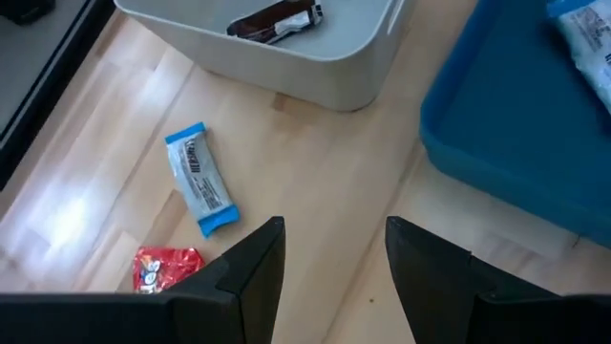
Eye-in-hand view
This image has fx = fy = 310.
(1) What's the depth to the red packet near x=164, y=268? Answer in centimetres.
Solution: 23.5
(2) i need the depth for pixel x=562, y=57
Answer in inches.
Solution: 7.9
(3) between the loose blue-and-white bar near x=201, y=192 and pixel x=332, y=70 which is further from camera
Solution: loose blue-and-white bar near x=201, y=192
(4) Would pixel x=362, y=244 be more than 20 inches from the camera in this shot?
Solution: no
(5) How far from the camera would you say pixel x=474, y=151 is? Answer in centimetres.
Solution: 20.3
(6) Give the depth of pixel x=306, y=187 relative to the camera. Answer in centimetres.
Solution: 22.9
